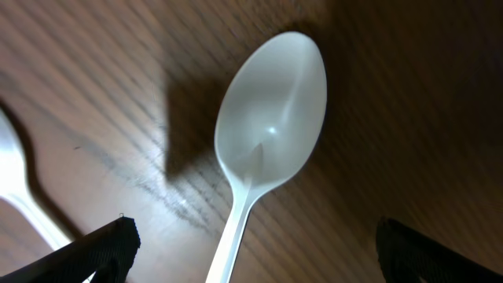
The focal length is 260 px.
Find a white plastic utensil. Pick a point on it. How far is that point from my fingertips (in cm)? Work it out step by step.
Where the fingertips would meet: at (250, 232), depth ≈ 9.5 cm
White plastic utensil: at (271, 114), depth ≈ 9.4 cm
Ahead = object depth − fingertip depth = 9.4 − 9.5 = -0.1 cm
Right of the fingertips ≈ 0.8 cm
Down from the fingertips ≈ -4.4 cm
Distance = √(ahead² + right² + down²) = √((-0.1)² + 0.8² + (-4.4)²) = 4.5 cm
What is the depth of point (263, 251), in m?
0.13
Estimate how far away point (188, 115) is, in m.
0.10
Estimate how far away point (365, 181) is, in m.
0.11
